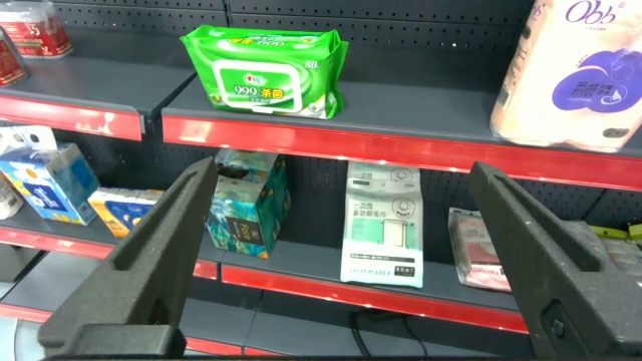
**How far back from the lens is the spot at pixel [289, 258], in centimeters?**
About 70.5 cm.

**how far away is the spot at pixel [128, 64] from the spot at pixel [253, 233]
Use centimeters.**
~36.5 cm

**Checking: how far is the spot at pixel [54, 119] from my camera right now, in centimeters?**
The camera is 47.8 cm from the spot at pixel [54, 119].

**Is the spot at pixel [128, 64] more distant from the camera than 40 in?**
no

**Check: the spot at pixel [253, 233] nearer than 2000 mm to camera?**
yes

